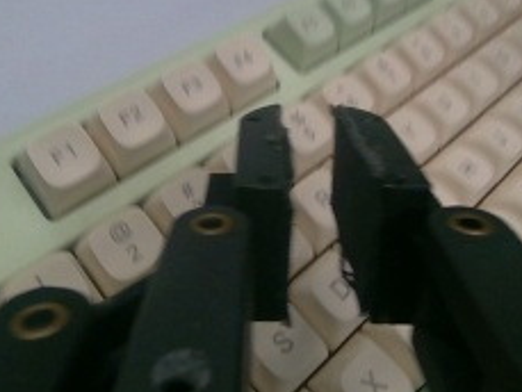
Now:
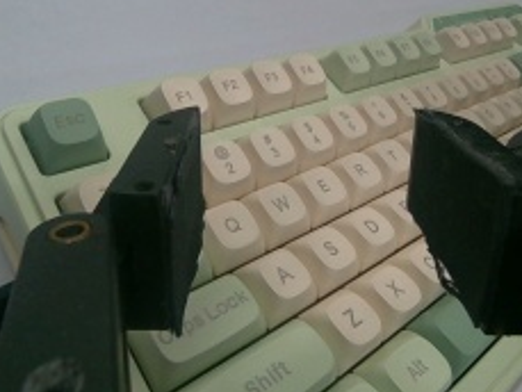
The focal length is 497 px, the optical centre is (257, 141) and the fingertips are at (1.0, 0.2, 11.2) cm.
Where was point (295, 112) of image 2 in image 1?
[232, 124]
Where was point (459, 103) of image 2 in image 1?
[458, 53]
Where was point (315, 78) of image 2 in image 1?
[256, 69]
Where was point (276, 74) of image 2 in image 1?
[199, 78]
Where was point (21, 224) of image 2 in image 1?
out of view
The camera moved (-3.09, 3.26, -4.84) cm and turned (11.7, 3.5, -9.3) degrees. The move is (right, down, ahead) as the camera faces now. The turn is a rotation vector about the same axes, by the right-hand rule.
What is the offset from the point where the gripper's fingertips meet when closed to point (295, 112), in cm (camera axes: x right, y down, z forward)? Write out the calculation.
Match in image 1: (232, 124)
Lens distortion: small
With the camera's turn undone = (232, 124) rotated by (-11.7, -3.5, 9.3) degrees = (196, 220)
Disparity in y = 220 - 112 = 108 px
Pixels from centre = 220 - 141 = 79 px
Depth = (focal length × move down - pixels from centre × move ahead) / disparity = (497 × 3.26 - 79 × (-4.84)) / 108 = (1620.22 - (-382.36)) / 108 = 2002.58 / 108 = 18.5 cm
Right of the camera = (x - centre x) × depth / focal length = (295 - 257) × 18.5 / 497 = 1.4 cm
Down from the camera = (y - centre y) × depth / focal length = (112 - 141) × 18.5 / 497 = -1.1 cm
Offset = (right, down, depth) - fingertips = (1.4, -1.1, 18.5) - (1.0, 0.2, 11.2) = (0.4, -1.3, 7.3) cm
If I closed now, would that point be between the fingertips? no
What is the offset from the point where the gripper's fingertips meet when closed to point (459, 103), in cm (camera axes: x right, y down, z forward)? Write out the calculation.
Match in image 1: (458, 53)
Lens distortion: small
With the camera's turn undone = (458, 53) rotated by (-11.7, -3.5, 9.3) degrees = (425, 186)
Disparity in y = 186 - 103 = 83 px
Pixels from centre = 186 - 141 = 45 px
Depth = (focal length × move down - pixels from centre × move ahead) / disparity = (497 × 3.26 - 45 × (-4.84)) / 83 = (1620.22 - (-217.8)) / 83 = 1838.02 / 83 = 22.1 cm
Right of the camera = (x - centre x) × depth / focal length = (459 - 257) × 22.1 / 497 = 9.0 cm
Down from the camera = (y - centre y) × depth / focal length = (103 - 141) × 22.1 / 497 = -1.7 cm
Offset = (right, down, depth) - fingertips = (9.0, -1.7, 22.1) - (1.0, 0.2, 11.2) = (8.0, -1.9, 10.9) cm
If I closed now, would that point be between the fingertips? no
